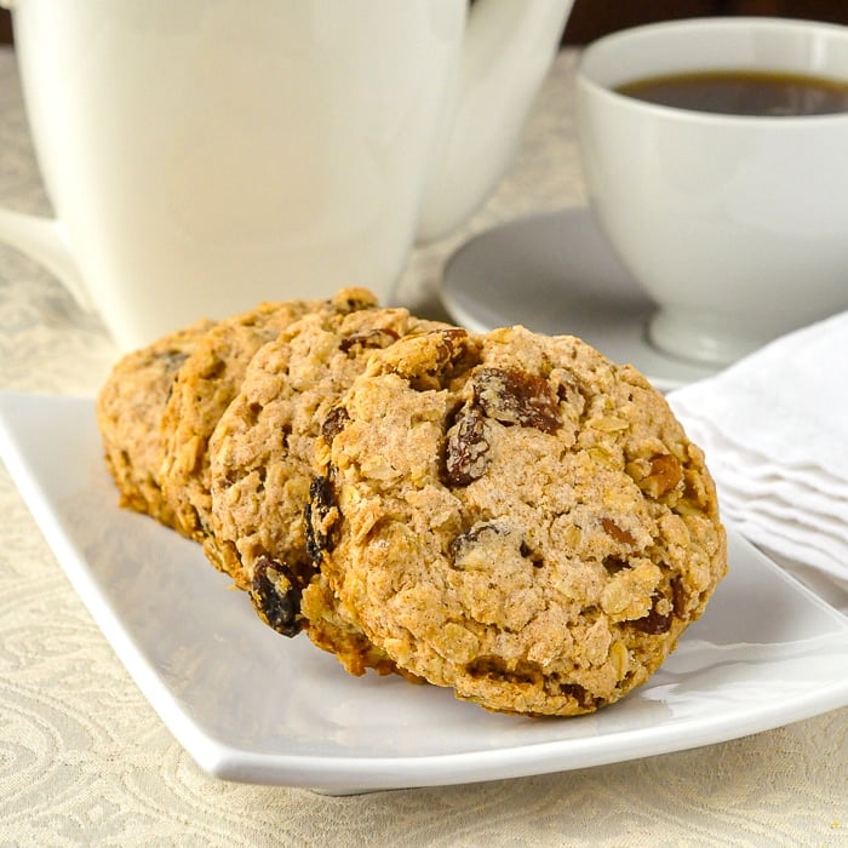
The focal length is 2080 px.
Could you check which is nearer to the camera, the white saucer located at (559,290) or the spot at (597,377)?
The spot at (597,377) is in front.
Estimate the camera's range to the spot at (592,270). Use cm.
The depth is 58.2 cm.
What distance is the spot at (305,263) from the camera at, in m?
About 0.512 m.
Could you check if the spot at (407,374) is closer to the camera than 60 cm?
Yes
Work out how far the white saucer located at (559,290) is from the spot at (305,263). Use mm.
Estimated: 87 mm.
